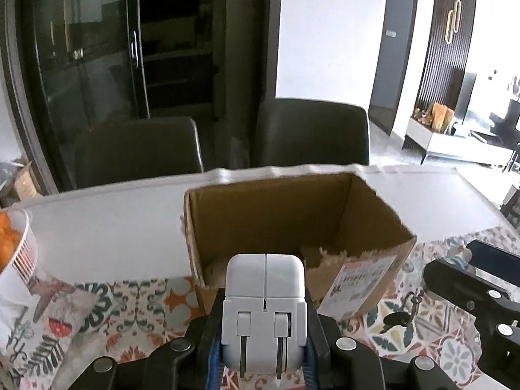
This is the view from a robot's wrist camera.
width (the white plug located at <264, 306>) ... 1.1 inches
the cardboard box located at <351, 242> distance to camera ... 15.3 inches
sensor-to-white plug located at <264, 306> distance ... 3.4 inches
